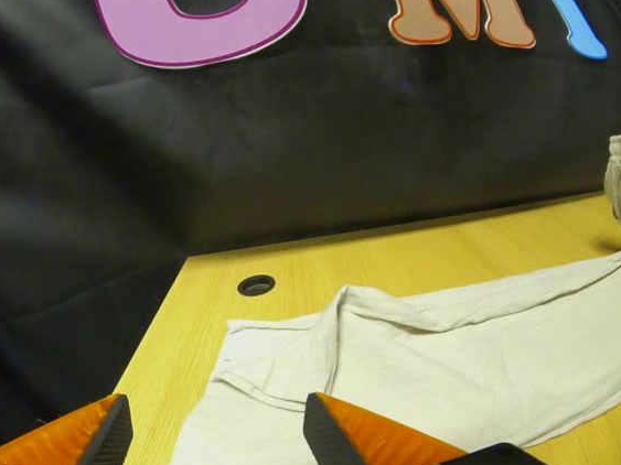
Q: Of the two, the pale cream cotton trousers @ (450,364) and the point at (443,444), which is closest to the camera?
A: The point at (443,444)
